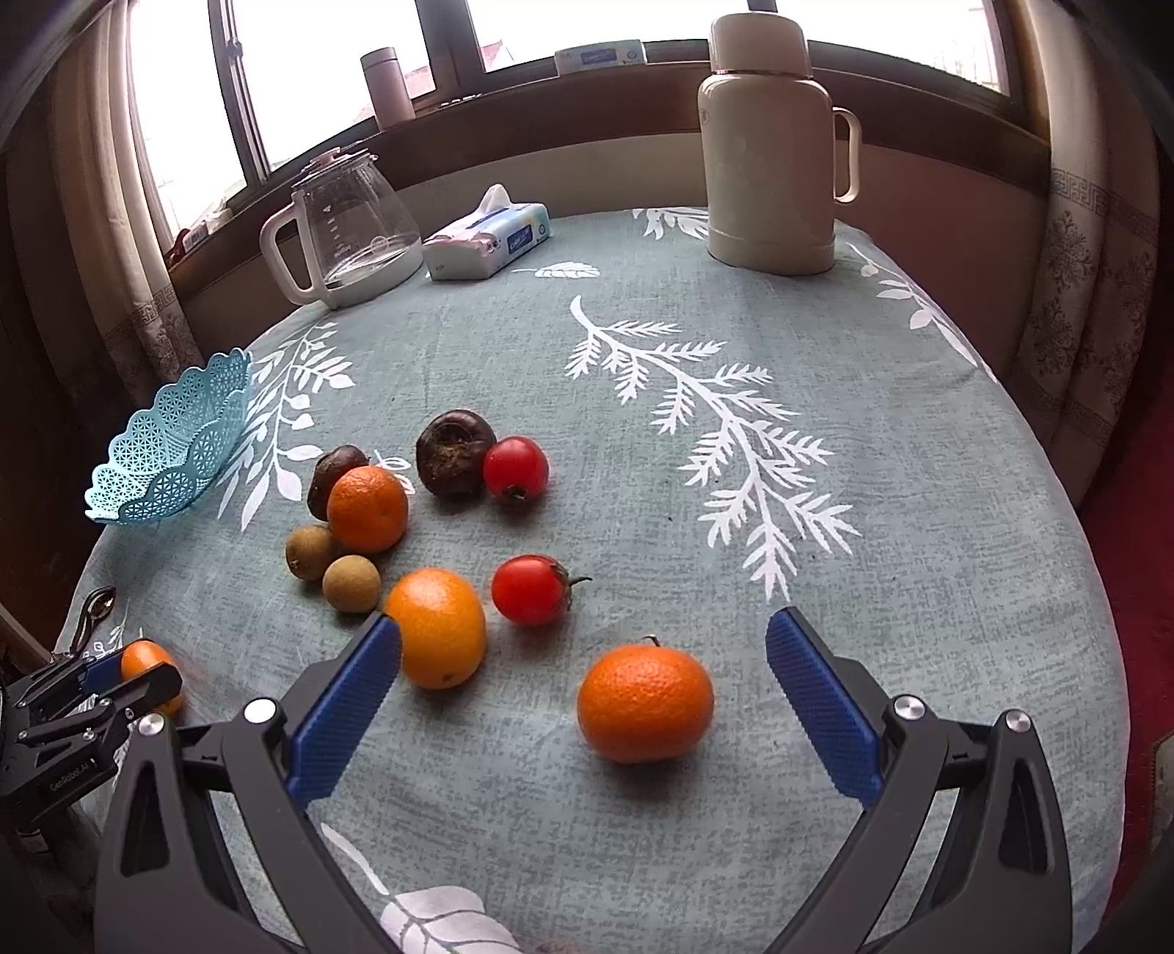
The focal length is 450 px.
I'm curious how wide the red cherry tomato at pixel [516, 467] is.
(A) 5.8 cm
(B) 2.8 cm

B

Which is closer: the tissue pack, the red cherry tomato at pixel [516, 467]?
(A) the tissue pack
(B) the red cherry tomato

B

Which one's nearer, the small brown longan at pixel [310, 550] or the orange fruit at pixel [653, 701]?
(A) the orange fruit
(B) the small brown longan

A

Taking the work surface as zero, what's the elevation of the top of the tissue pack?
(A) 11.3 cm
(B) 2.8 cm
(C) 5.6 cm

C

